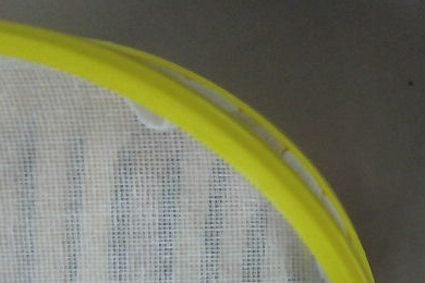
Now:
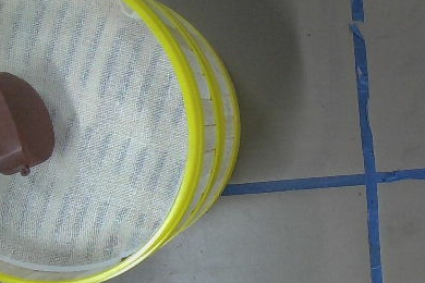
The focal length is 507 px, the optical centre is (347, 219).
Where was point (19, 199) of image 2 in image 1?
out of view
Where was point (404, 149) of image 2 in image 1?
out of view
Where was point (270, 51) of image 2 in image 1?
[354, 124]
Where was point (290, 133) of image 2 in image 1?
[410, 245]
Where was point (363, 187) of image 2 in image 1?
out of view
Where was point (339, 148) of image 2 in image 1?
out of view
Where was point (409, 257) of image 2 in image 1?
out of view
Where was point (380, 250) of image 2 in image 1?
out of view
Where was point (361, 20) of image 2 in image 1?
out of view
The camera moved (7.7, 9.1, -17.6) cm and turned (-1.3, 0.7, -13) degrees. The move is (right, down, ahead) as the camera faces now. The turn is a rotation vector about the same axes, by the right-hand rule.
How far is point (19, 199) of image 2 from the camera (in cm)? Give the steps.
In image 1: out of view, so can't triangulate
Estimated depth ≈ 36.8 cm
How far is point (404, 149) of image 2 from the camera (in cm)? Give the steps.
In image 1: out of view, so can't triangulate
Estimated depth ≈ 44.9 cm
